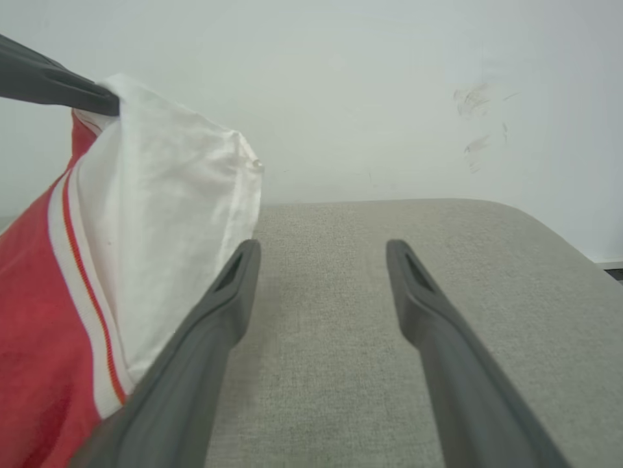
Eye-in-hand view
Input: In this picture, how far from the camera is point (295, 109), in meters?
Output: Roughly 0.55 meters.
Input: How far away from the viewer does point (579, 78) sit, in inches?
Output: Roughly 21 inches.
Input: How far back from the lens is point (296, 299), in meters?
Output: Roughly 0.26 meters.
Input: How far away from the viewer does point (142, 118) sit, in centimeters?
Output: Roughly 15 centimeters.
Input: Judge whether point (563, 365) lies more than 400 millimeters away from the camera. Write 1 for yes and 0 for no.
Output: 0
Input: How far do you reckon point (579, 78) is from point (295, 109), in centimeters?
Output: Roughly 51 centimeters.
